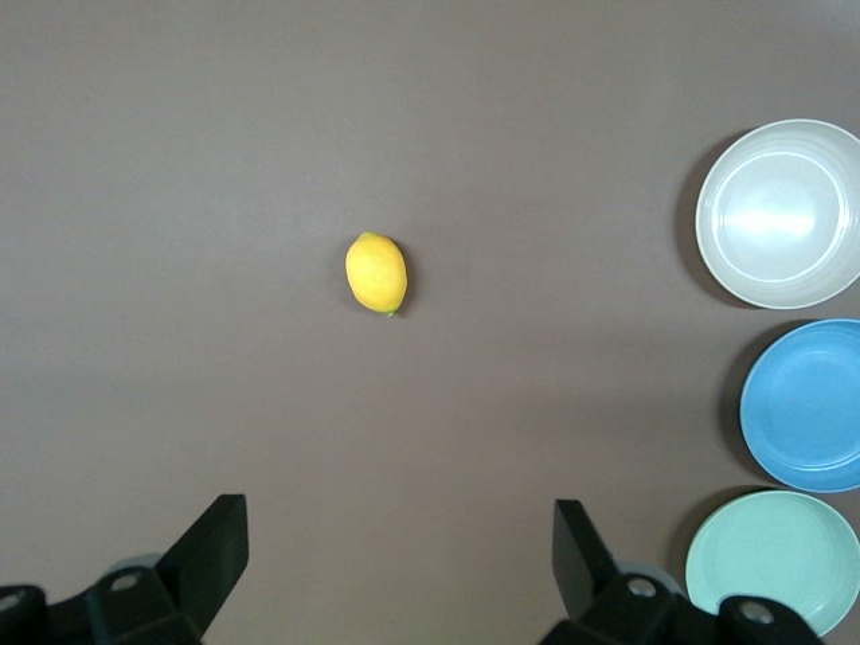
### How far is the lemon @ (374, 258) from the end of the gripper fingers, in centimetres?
40.7

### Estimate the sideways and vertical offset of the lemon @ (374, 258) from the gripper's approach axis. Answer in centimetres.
left: 5.3 / up: 10.1

